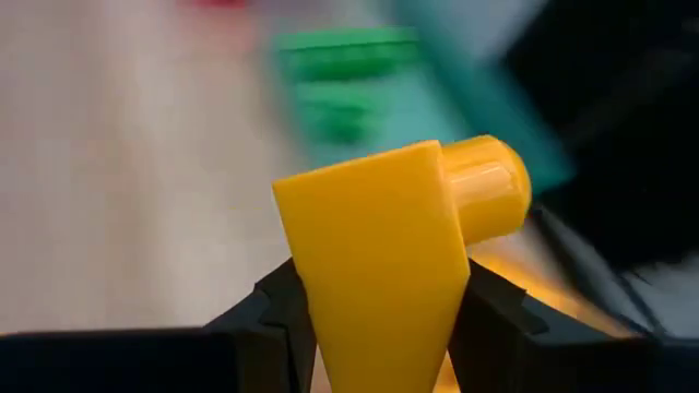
Input: I'd like the distance from the camera to the yellow block at pixel (394, 262).
Output: It's 0.078 m away.
Input: How far from the camera would you say the spot at (334, 343) is?
Output: Depth: 0.081 m.
Input: What's the camera depth reading for the spot at (486, 349)?
Output: It's about 0.070 m away.
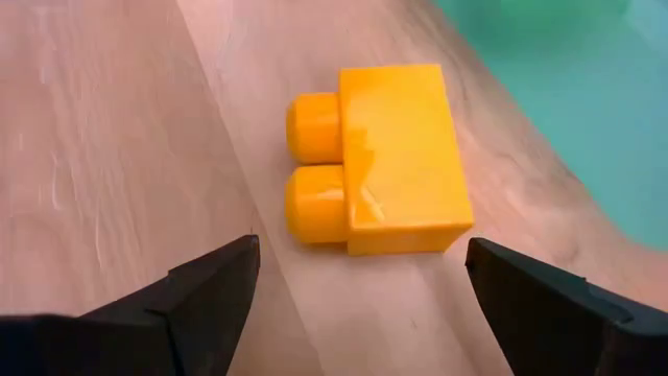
Input: I'd like the distance from the camera to the spot at (551, 282).
Output: It's 0.072 m away.
Input: How far from the camera would you say the yellow block at pixel (381, 157) is?
Output: Depth: 0.112 m.
Input: What's the camera depth reading for the spot at (51, 244)?
Output: It's about 0.136 m away.
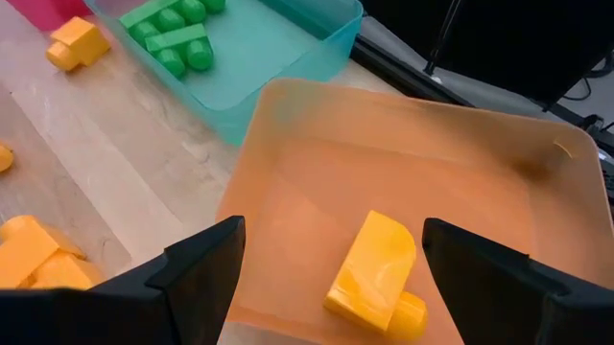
Input: I'd like the distance from the camera to the spot at (413, 62).
Output: It's 1.521 m away.
Input: How far from the camera would you say the orange tray at pixel (460, 164) is?
Output: Depth: 0.289 m.
Input: What's the camera depth reading for the spot at (3, 78)?
Output: It's about 0.351 m away.
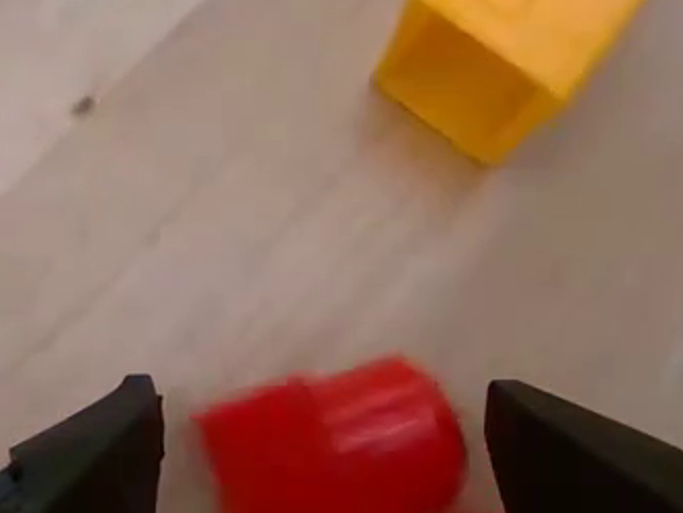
Input: I'd like the distance from the camera to the lone yellow brick at pixel (526, 25).
Output: It's 0.111 m away.
Input: How far from the camera would you say the red brick at pixel (353, 491) is?
Output: Depth: 0.108 m.
Input: What's the camera depth reading for the spot at (571, 431)?
Output: It's about 0.086 m away.
